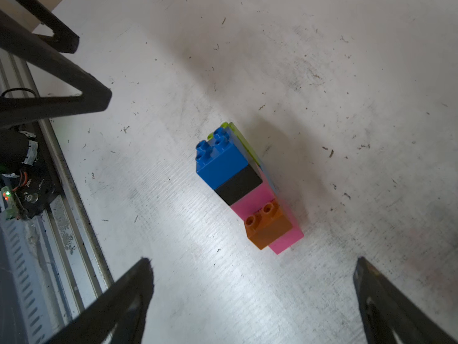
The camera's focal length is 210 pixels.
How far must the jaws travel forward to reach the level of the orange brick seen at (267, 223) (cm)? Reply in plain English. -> The gripper's remaining advance to be level with the orange brick seen at (267, 223) is 5.3 centimeters.
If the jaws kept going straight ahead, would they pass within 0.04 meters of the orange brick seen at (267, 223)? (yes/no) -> Yes
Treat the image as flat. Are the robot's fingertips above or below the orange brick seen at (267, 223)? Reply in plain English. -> In the image, the robot's fingertips are below the orange brick seen at (267, 223).
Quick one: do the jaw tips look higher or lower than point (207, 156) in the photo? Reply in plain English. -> In the photo, the jaw tips appear lower than point (207, 156).
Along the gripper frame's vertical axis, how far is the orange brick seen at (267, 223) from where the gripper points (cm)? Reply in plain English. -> In gripper coordinates, the vertical correction needed to align with the orange brick seen at (267, 223) is 2.3 centimeters down.
